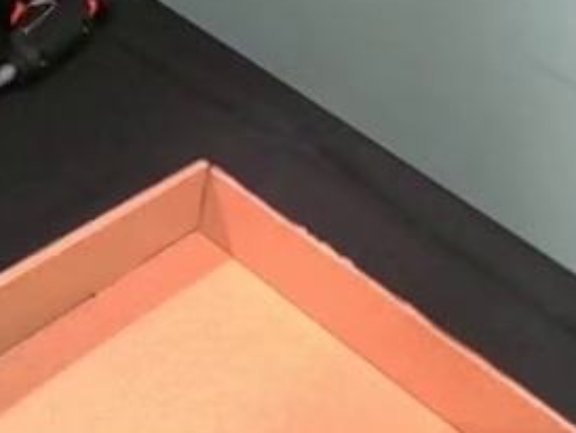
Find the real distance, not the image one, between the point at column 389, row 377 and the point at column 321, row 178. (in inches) 5.1
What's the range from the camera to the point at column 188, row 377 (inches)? 13.2
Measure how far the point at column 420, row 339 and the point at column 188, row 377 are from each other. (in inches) 3.8
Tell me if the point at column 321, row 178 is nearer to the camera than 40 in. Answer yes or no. Yes
